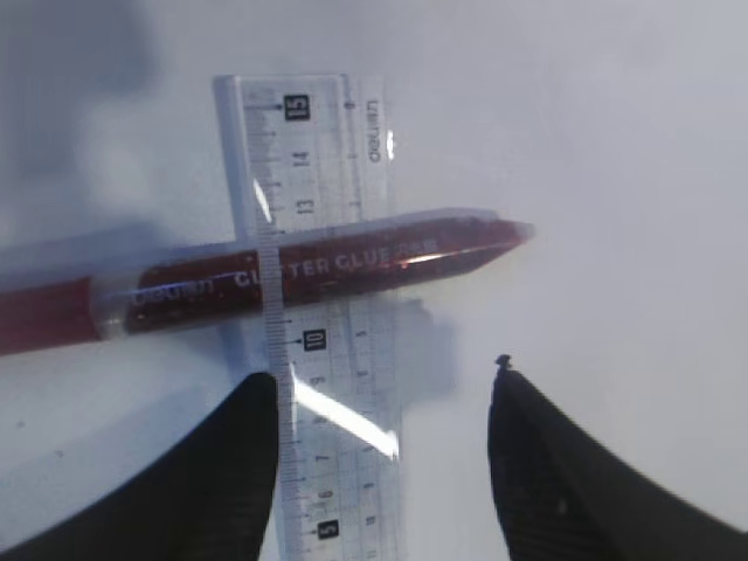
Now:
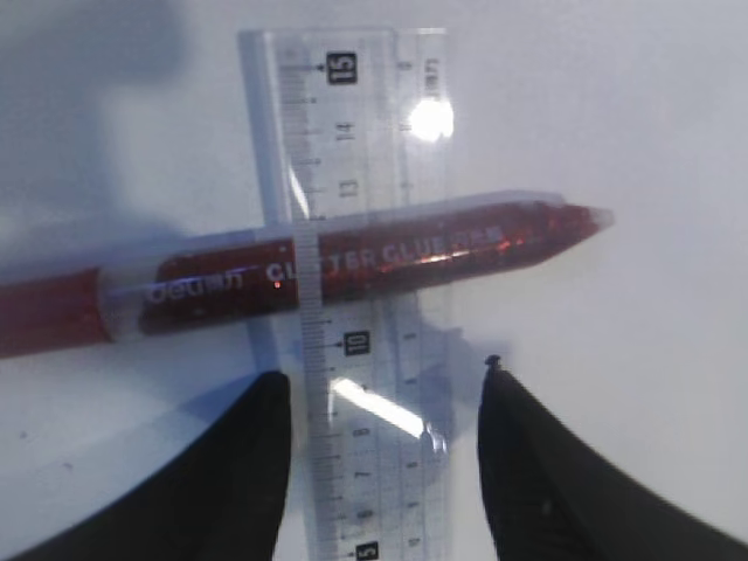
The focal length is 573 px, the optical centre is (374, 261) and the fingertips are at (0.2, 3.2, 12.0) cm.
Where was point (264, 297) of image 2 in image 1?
[233, 300]
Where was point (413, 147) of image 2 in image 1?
[359, 173]
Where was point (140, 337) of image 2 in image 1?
[125, 336]
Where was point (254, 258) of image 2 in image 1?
[224, 267]
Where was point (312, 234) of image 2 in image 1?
[274, 245]
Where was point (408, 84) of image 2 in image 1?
[353, 120]
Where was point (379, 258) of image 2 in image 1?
[332, 266]
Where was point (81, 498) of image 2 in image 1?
[72, 484]
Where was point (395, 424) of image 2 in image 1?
[351, 412]
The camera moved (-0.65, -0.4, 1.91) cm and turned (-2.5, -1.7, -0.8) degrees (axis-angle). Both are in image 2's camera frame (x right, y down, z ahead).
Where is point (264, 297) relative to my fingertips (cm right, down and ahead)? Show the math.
In image 1: (233, 300)
Lens distortion: small
With the camera's turn undone = (233, 300) rotated by (2.5, 1.7, 0.8) degrees = (251, 273)
Parallax in y = 273 - 297 = -24 px
Pixels from centre = 273 - 261 = 12 px
Depth = (focal length · move down - pixels from centre · move ahead) / parallax = (573 · (-0.4) - 12 · 1.91) / (-24) = (-229.2 - 22.92) / (-24) = -252.12 / (-24) = 10.5 cm
Right of the camera = (x - centre x) · depth / focal length = (264 - 374) · 10.5 / 573 = -2.0 cm
Down from the camera = (y - centre y) · depth / focal length = (297 - 261) · 10.5 / 573 = 0.7 cm
Offset = (right, down, depth) - fingertips = (-2.0, 0.7, 10.5) - (0.2, 3.2, 12.0) = (-2.2, -2.5, -1.5) cm
Between the fingers? no
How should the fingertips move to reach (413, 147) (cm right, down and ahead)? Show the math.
In image 1: (359, 173)
Lens distortion: small
With the camera's turn undone = (359, 173) rotated by (2.5, 1.7, 0.8) degrees = (377, 147)
Parallax in x = 377 - 413 = -36 px
Pixels from centre = 377 - 374 = 3 px
Depth = (focal length · move right - pixels from centre · move ahead) / parallax = (573 · (-0.65) - 3 · 1.91) / (-36) = (-372.45 - 5.73) / (-36) = -378.18 / (-36) = 10.5 cm
Right of the camera = (x - centre x) · depth / focal length = (413 - 374) · 10.5 / 573 = 0.7 cm
Down from the camera = (y - centre y) · depth / focal length = (147 - 261) · 10.5 / 573 = -2.1 cm
Offset = (right, down, depth) - fingertips = (0.7, -2.1, 10.5) - (0.2, 3.2, 12.0) = (0.5, -5.3, -1.5) cm
Between the fingers? no
